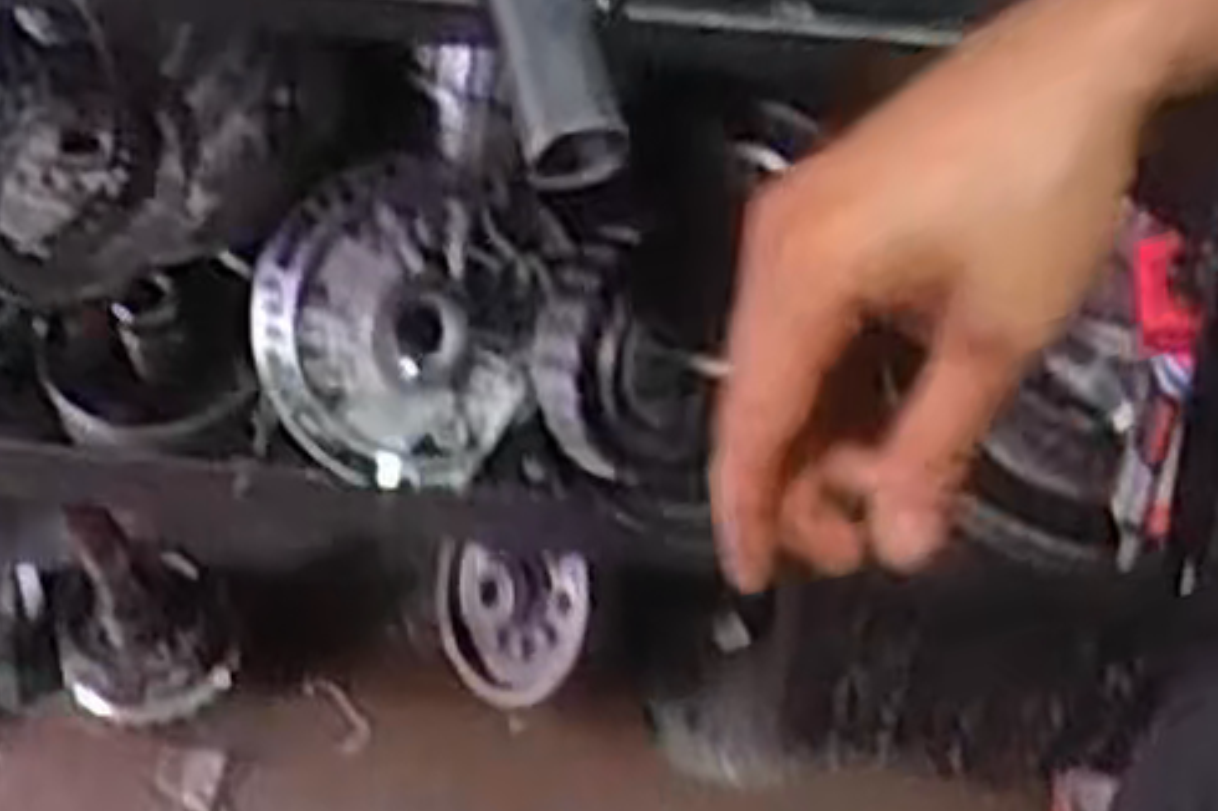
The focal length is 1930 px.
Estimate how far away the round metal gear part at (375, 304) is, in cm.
113.0
